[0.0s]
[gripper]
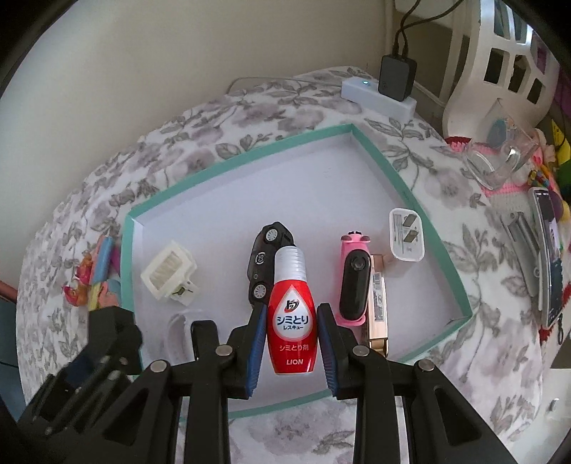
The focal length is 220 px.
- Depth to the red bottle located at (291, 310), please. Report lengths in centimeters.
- 11.2 cm from the camera.
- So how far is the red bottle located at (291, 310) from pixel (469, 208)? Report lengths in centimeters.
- Somewhere around 23.3 cm.
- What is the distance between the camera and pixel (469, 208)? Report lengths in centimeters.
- Depth: 18.6 cm.
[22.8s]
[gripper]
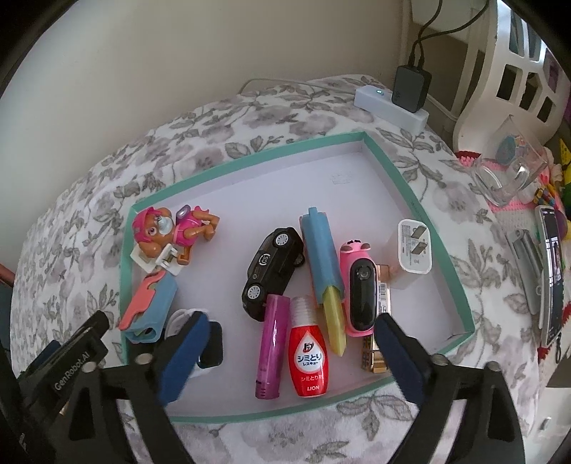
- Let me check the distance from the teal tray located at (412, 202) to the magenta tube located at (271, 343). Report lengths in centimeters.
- roughly 17.1 cm
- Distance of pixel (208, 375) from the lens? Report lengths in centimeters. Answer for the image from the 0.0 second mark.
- I'd say 6.3 cm.
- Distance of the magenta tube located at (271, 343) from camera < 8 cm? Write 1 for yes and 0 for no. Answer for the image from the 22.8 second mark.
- 0
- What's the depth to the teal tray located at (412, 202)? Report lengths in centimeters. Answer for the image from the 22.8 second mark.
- The depth is 17.8 cm.
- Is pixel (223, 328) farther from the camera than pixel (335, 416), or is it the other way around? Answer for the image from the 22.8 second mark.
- Pixel (223, 328) is farther.
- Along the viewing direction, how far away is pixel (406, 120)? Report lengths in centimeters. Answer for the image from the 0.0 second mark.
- I'd estimate 24.7 cm.
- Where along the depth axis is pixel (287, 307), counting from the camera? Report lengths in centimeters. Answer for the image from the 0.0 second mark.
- I'd say 11.4 cm.
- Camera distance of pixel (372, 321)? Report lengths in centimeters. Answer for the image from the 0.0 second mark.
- Maybe 14.4 cm.
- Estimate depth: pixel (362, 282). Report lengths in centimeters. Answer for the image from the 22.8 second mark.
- About 12.6 cm.
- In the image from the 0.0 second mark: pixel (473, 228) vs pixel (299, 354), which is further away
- Pixel (473, 228) sits farther back.
